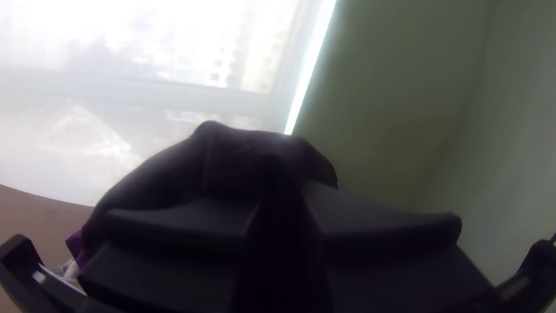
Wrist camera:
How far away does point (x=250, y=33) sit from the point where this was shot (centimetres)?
50.8 centimeters.
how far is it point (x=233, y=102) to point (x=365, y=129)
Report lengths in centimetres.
43.3 centimeters.
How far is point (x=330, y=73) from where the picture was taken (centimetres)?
60.4 centimeters.
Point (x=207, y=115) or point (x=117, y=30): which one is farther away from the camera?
Point (x=207, y=115).
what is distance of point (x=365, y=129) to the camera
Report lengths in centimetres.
75.4 centimeters.
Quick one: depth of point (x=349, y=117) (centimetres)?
70.6 centimeters.
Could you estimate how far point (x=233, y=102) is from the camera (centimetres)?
60.2 centimeters.
